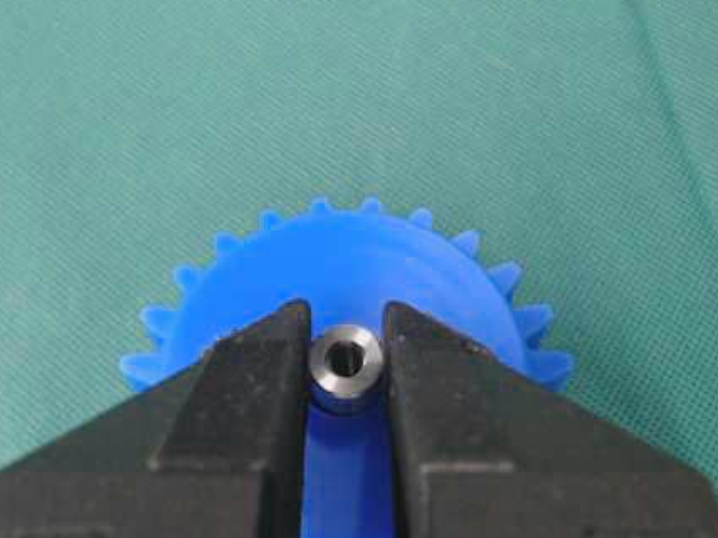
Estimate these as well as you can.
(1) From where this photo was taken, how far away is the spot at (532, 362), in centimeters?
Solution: Somewhere near 18.4 cm.
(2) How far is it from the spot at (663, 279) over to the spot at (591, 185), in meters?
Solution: Somewhere around 0.026 m.
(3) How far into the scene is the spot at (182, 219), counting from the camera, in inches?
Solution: 9.2 in, roughly.
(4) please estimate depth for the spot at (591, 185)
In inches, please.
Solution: The camera is 9.3 in from the spot at (591, 185).
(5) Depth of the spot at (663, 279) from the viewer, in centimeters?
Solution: That's 22.7 cm.
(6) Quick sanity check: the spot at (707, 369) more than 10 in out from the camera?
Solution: no
